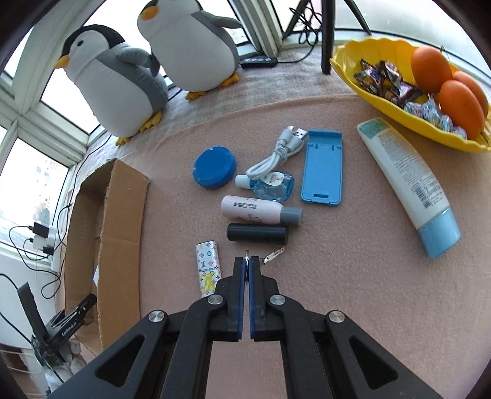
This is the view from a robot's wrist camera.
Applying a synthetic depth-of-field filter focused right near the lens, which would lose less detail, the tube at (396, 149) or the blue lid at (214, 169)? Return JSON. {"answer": "the tube"}
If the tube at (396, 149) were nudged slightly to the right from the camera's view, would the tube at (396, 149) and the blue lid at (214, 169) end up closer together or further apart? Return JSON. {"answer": "further apart"}
